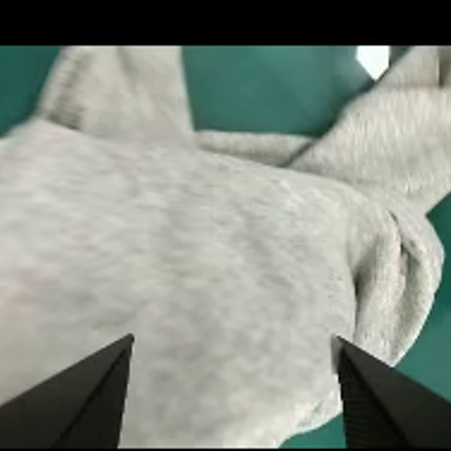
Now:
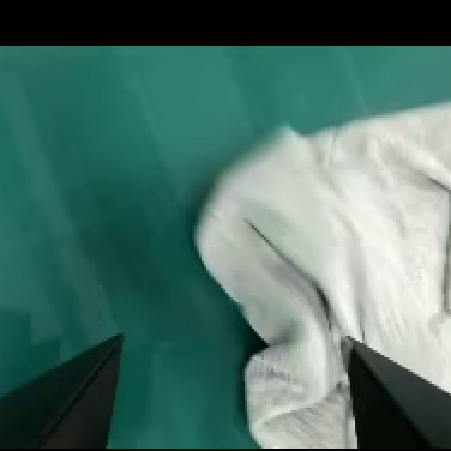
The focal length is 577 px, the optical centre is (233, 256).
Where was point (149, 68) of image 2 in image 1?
out of view
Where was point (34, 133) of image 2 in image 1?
out of view
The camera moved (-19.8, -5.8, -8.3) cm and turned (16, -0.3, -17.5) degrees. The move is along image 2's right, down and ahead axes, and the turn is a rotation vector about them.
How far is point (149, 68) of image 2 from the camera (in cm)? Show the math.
Same point in image 1: out of view, so can't triangulate
Estimated depth ≈ 30.0 cm
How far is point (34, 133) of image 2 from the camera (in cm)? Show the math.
Same point in image 1: out of view, so can't triangulate
Estimated depth ≈ 27.5 cm
